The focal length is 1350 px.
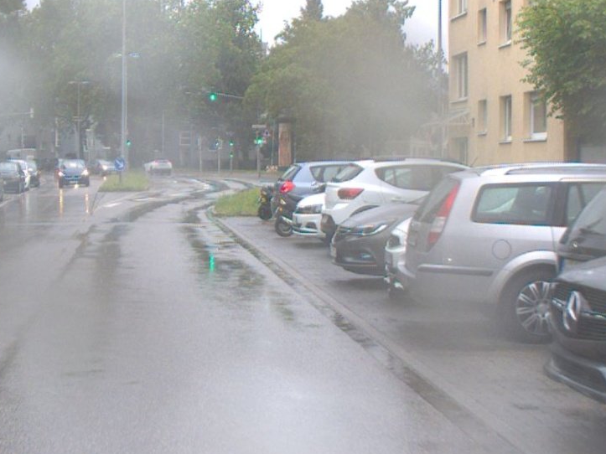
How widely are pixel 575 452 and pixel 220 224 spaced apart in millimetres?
23900

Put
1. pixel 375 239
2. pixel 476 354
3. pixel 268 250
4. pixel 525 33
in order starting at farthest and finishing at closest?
1. pixel 525 33
2. pixel 268 250
3. pixel 375 239
4. pixel 476 354

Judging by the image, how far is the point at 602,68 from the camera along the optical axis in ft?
101

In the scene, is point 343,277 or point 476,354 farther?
point 343,277

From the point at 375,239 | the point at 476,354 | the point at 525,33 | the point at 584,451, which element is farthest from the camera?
the point at 525,33

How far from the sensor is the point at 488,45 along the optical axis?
41.2m

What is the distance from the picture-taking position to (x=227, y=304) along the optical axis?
14461mm

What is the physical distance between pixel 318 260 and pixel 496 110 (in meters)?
20.6

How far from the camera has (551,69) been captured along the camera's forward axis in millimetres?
31516

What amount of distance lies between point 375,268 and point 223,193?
22.7 meters

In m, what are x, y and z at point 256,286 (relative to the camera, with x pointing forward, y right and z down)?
(16.74, -0.58, 0.69)

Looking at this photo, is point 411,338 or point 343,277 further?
point 343,277

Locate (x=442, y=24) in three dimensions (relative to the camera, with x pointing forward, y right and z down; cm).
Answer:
(4667, 472, -659)

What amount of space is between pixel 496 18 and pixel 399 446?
3385 cm

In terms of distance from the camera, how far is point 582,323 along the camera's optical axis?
758cm

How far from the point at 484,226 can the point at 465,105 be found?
3253cm

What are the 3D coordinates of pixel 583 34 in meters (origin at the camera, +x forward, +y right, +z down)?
(30.06, 6.08, -3.99)

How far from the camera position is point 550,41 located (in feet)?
105

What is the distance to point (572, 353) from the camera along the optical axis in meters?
7.73

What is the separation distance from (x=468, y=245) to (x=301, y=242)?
42.9ft

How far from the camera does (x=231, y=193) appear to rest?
39038mm

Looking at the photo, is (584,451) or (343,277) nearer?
(584,451)

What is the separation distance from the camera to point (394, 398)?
8975mm
